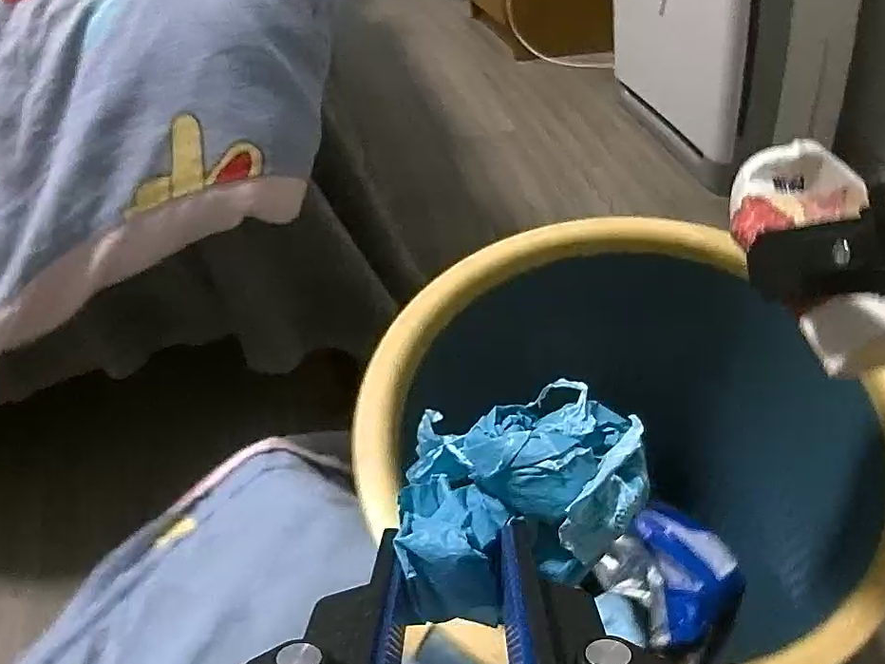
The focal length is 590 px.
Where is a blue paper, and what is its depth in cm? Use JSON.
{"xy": [557, 462], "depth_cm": 12.4}
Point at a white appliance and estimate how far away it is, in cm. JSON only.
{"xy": [743, 20], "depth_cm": 56.1}
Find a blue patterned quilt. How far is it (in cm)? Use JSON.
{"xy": [109, 88], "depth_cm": 22.6}
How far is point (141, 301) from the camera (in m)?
0.407
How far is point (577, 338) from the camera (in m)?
0.353
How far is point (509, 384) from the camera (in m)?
0.347
